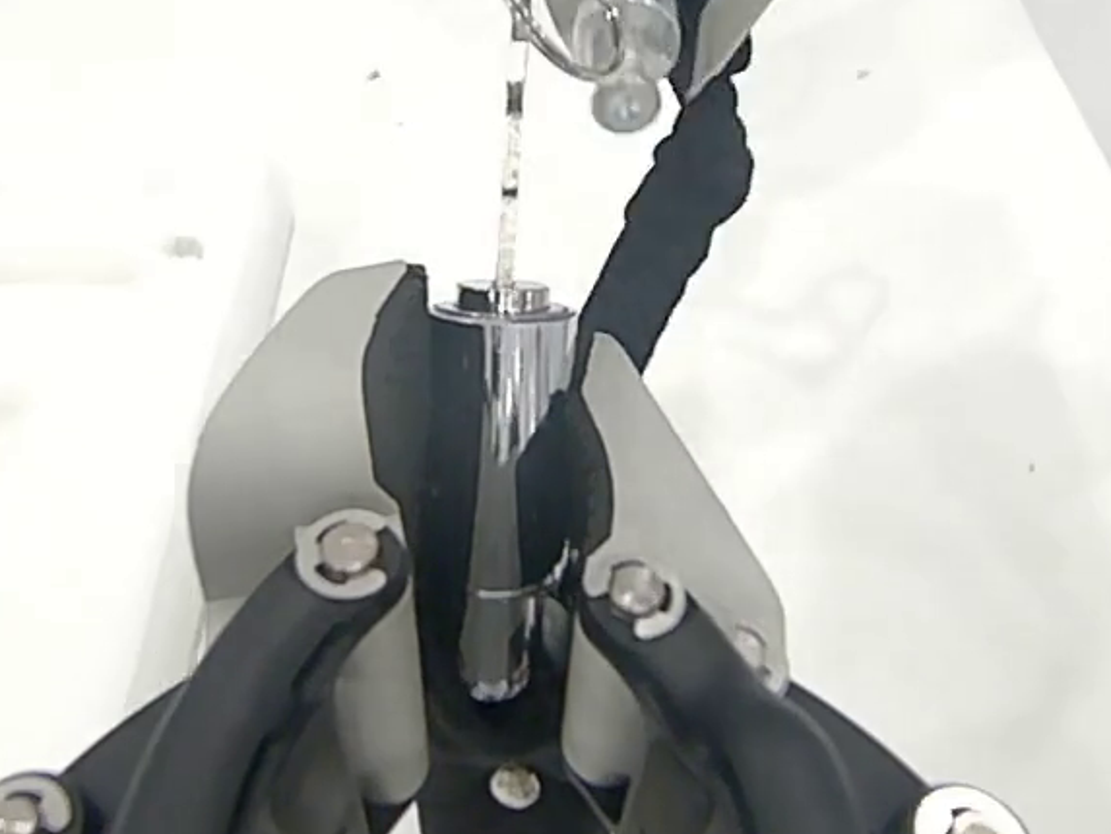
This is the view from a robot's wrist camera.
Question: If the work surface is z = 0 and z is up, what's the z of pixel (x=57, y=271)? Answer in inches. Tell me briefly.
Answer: It's 1.1 inches up.

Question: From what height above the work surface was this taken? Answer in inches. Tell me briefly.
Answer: It's 12.3 inches up.

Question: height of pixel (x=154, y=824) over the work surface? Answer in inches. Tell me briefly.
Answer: It's 9.4 inches up.

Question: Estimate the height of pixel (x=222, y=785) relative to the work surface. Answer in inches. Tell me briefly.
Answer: Its height is 9.2 inches.

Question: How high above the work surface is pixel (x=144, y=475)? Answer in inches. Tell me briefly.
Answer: Its height is 1.3 inches.

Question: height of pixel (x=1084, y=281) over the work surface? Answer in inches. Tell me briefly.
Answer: Its height is 0.0 inches.

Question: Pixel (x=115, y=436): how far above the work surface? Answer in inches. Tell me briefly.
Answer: Its height is 1.2 inches.

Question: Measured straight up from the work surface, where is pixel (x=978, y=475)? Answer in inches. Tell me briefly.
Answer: It's 0.0 inches up.

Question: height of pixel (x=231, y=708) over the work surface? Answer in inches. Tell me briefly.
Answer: It's 9.2 inches up.

